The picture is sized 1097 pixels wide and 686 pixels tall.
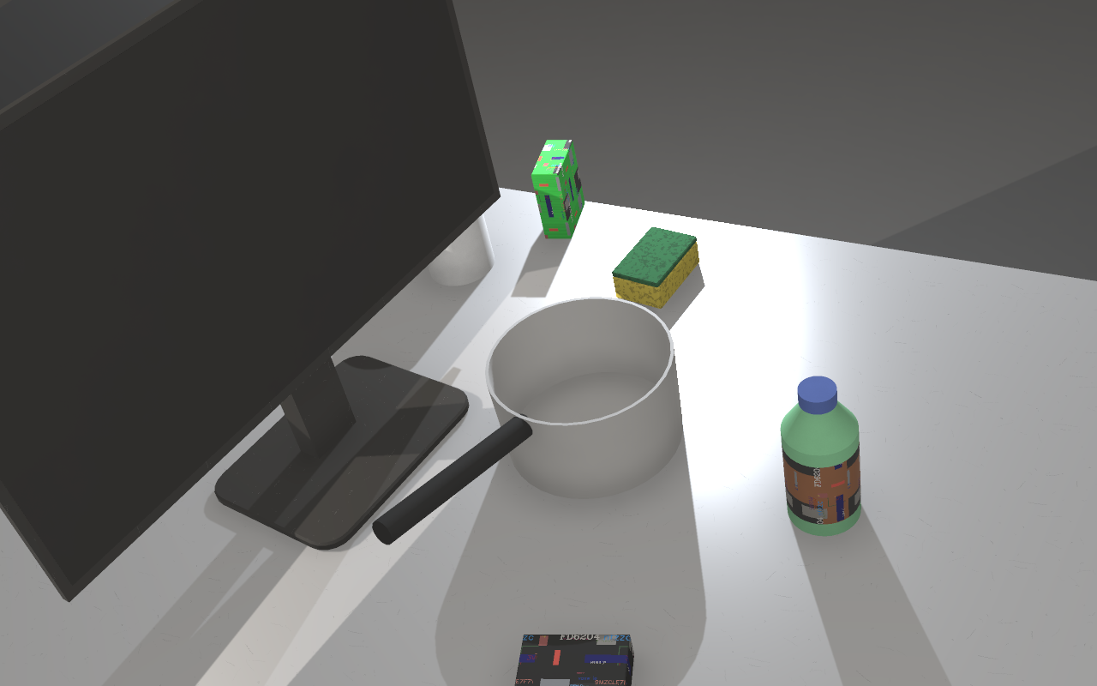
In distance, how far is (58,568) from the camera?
96.7cm

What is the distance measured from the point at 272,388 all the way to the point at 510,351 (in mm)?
219

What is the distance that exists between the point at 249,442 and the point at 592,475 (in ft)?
1.23

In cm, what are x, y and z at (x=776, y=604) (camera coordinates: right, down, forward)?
(18.1, 20.7, 98.9)

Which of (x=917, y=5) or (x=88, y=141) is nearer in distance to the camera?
(x=88, y=141)

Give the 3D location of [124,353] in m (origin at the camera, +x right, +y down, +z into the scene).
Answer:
(-0.327, 0.008, 0.965)

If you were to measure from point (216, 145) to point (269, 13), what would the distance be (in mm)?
114

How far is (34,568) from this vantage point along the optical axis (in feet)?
3.84

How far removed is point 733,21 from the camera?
302.9 cm

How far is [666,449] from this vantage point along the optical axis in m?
1.11

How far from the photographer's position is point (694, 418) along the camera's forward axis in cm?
116.2

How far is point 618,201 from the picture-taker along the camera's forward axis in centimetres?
253.9

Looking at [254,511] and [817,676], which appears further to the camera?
[254,511]

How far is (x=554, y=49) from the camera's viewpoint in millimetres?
3088

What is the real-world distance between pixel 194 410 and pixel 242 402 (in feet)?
0.17

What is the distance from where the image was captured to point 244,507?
3.828ft

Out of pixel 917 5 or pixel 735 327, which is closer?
pixel 735 327
